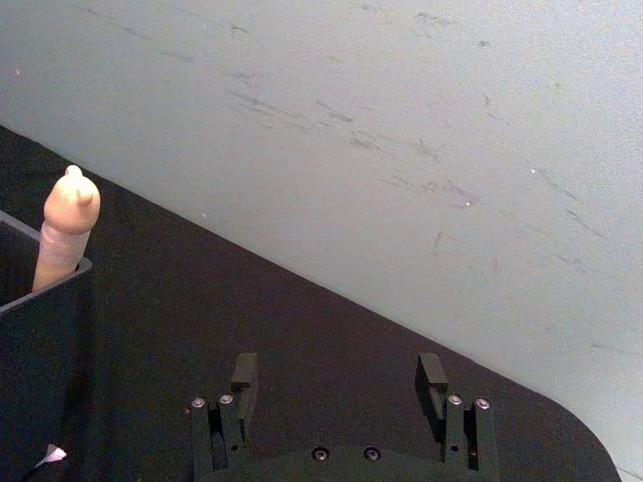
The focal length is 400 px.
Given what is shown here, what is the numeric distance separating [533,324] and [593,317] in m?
0.053

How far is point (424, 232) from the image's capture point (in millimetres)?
403

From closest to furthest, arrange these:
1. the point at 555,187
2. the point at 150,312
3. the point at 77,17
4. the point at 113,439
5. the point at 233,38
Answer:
the point at 113,439 < the point at 150,312 < the point at 555,187 < the point at 233,38 < the point at 77,17

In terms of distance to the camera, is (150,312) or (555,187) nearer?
(150,312)

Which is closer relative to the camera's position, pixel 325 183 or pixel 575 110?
pixel 575 110

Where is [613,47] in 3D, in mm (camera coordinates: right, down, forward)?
(231, -153, 309)

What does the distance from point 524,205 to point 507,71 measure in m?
0.120

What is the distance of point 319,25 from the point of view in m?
0.365

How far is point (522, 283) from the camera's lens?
0.393 metres

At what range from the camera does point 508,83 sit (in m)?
0.337

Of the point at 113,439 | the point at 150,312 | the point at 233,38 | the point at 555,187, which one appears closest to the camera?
the point at 113,439

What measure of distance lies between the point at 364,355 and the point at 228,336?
0.420 ft

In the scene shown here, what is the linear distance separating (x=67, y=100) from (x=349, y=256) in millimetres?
386

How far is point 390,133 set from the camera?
38.0 cm

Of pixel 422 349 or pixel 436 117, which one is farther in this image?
pixel 422 349

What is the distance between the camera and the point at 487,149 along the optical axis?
1.180ft

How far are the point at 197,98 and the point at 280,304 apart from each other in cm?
23.8

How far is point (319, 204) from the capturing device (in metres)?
0.426

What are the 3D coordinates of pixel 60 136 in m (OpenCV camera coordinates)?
(-0.326, -0.133, 0.494)

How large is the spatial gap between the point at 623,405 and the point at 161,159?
1.869ft

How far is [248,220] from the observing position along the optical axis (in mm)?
457

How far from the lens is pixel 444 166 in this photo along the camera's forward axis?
37.6cm

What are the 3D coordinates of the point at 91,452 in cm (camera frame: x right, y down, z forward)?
(-13.3, 12.4, 23.0)
